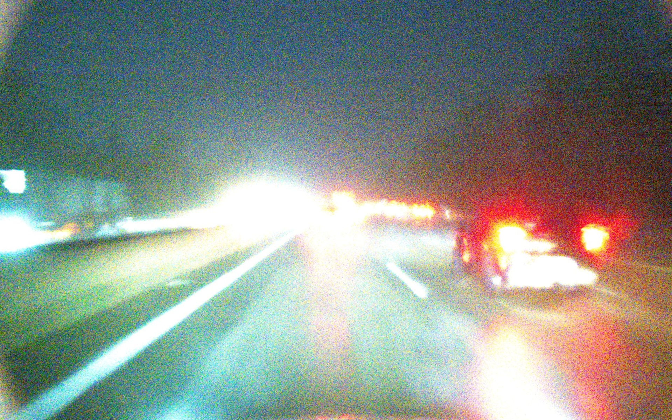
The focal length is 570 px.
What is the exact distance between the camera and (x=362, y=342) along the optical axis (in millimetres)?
6614

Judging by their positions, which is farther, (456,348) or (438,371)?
(456,348)

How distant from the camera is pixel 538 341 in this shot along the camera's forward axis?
6.88 meters

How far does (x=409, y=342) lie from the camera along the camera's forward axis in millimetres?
6735

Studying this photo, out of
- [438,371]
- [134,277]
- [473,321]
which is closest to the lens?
[438,371]

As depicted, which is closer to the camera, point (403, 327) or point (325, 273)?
point (403, 327)

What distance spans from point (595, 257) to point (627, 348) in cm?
180

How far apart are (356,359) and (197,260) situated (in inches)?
376

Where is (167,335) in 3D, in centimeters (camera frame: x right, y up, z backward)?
(-212, -150, -689)

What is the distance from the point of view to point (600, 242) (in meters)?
8.10

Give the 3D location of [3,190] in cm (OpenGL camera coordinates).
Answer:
(-1824, 83, -3049)

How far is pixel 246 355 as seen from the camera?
19.9ft

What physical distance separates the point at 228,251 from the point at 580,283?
12.9 metres

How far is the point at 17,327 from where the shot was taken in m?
6.27

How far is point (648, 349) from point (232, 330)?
4.96 meters

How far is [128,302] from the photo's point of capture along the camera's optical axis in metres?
9.20

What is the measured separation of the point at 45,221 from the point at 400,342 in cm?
3016

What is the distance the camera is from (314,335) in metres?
7.00

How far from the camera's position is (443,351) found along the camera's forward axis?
637 cm

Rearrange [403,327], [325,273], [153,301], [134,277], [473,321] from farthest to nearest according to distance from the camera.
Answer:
[325,273]
[134,277]
[153,301]
[473,321]
[403,327]

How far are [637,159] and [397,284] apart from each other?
2286 inches

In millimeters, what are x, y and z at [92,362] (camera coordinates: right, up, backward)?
(-2459, -1468, -5574)

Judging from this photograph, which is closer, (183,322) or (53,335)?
(53,335)
